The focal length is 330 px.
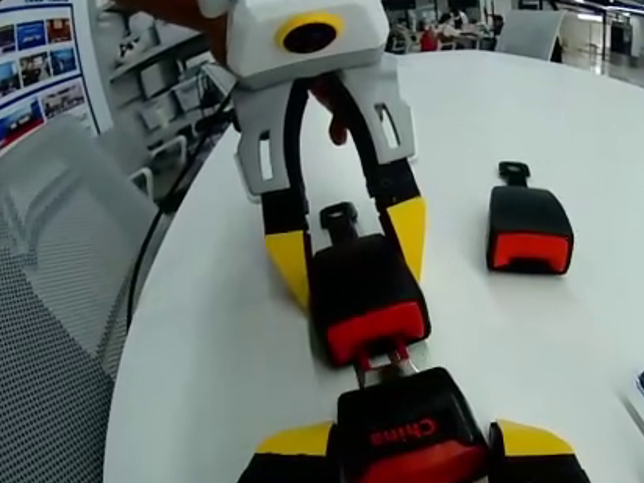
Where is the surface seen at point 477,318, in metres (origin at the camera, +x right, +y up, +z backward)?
(0.080, -0.039, -0.154)

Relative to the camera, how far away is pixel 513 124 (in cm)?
38.2

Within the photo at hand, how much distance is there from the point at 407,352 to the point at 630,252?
0.17 meters

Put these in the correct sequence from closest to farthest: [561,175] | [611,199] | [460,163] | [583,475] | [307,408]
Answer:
[583,475] → [307,408] → [611,199] → [561,175] → [460,163]

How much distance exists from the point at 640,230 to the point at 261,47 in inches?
10.88

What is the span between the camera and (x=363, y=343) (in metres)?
0.14

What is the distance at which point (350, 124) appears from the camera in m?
0.18

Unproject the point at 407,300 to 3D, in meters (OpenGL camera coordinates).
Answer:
(0.037, -0.026, -0.140)

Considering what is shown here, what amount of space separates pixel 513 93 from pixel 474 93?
0.08 m

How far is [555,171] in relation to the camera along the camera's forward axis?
0.841 ft

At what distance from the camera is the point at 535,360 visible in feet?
0.40

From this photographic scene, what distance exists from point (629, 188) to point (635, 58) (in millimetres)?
5951

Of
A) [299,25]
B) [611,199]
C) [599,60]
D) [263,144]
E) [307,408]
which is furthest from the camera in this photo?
[599,60]

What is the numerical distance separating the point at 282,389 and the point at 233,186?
0.30 meters

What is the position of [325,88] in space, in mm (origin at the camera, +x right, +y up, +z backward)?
(-2, 90, -180)

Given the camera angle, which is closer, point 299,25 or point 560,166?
point 299,25

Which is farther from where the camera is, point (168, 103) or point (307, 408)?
point (168, 103)

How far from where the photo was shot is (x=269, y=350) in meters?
0.18

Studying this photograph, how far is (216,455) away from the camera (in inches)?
5.14

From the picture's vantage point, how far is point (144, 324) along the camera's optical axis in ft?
0.76

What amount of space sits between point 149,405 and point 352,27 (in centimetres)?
22.5

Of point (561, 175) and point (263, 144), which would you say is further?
point (561, 175)

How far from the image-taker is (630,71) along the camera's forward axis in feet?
9.35
